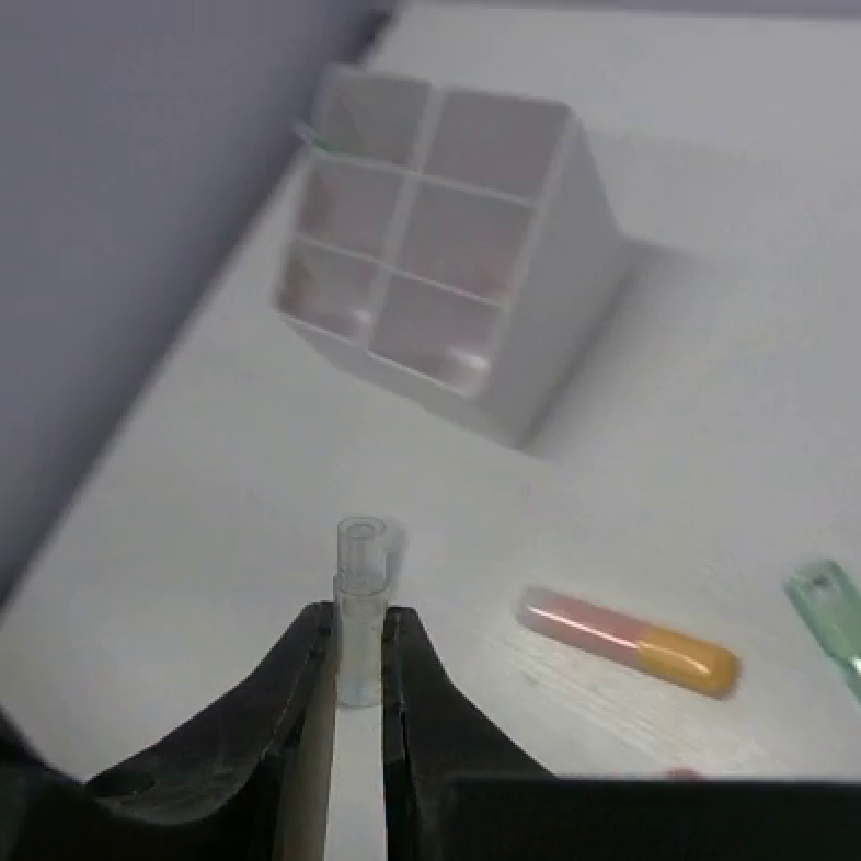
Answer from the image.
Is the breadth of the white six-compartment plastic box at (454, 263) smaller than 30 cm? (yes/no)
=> Yes
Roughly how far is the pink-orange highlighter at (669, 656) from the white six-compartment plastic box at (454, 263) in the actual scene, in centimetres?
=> 25.4 cm
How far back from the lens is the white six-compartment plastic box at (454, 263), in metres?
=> 0.507 m
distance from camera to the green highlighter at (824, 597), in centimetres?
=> 40.9 cm
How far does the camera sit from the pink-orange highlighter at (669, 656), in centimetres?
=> 42.6 cm
